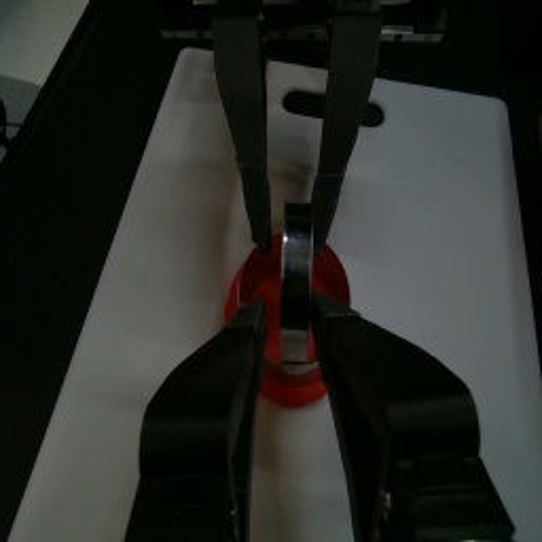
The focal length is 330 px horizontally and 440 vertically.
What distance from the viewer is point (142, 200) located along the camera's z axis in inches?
9.59

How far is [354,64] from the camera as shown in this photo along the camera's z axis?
154 millimetres

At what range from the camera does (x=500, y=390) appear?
195 millimetres

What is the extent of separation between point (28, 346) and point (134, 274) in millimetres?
71

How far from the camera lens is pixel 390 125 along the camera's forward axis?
266 millimetres

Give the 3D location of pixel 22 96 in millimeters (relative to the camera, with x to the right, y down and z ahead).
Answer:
(-211, -111, 278)

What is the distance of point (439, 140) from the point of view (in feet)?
0.855

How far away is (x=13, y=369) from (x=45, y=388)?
23 mm

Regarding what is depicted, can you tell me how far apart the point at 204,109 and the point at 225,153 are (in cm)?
4.1

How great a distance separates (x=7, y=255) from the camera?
8.96 inches

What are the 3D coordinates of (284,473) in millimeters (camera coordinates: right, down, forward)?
(8, 83, 182)

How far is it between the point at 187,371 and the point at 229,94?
11.2 centimetres

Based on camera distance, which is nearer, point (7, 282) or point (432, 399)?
point (432, 399)

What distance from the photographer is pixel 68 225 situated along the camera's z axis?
23.5 centimetres

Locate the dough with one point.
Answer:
(259, 286)

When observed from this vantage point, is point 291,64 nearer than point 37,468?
No

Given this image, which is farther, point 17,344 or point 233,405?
point 17,344

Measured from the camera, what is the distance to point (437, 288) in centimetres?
21.8
